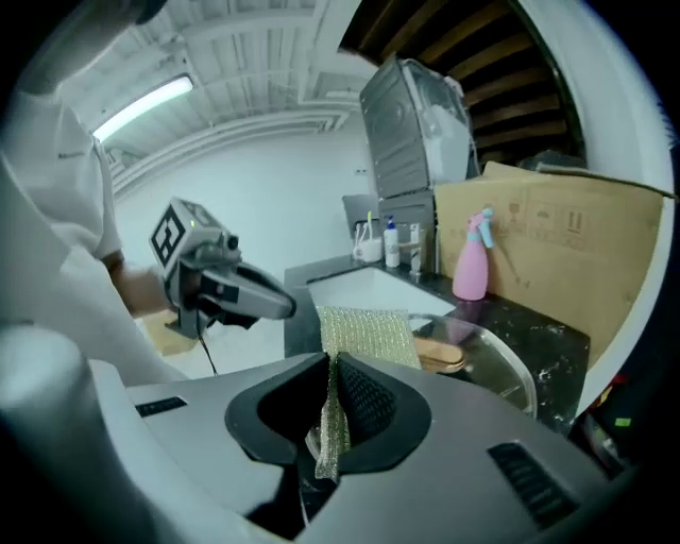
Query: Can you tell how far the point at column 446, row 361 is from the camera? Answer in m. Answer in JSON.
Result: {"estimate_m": 0.133}
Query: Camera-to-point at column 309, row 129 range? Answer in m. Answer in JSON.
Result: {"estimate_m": 1.945}
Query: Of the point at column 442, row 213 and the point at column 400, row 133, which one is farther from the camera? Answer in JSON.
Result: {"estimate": "point at column 400, row 133"}
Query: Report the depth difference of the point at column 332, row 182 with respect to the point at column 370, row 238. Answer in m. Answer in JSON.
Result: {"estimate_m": 1.510}
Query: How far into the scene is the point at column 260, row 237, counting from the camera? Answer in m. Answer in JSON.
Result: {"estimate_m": 2.210}
